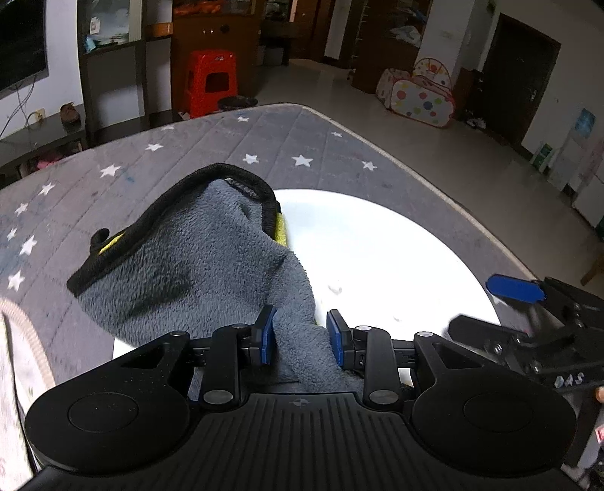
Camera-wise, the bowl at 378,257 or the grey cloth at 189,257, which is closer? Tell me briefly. The grey cloth sits closer.
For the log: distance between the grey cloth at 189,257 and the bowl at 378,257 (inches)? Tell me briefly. Close to 5 inches.
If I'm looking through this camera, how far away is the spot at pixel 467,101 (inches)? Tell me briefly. Close to 122 inches.
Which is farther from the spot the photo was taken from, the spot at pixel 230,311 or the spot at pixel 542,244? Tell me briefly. The spot at pixel 542,244 is farther.
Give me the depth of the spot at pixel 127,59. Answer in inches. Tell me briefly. Around 51 inches.
